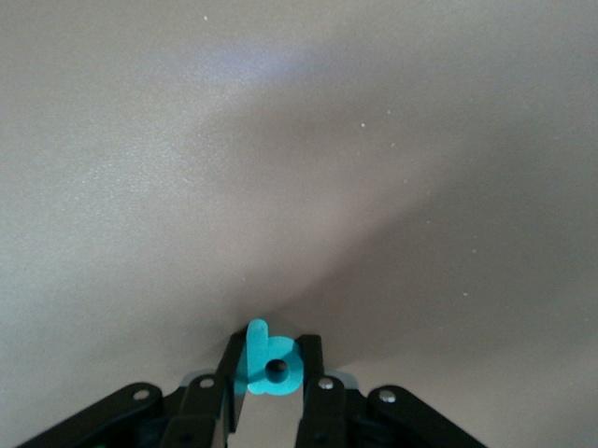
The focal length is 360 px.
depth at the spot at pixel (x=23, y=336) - 15.6 cm.
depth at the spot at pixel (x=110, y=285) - 15.0 cm.
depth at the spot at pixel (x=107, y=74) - 13.1 cm.
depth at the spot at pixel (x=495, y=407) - 16.5 cm.
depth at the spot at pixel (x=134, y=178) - 14.0 cm.
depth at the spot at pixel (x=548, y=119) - 13.5 cm.
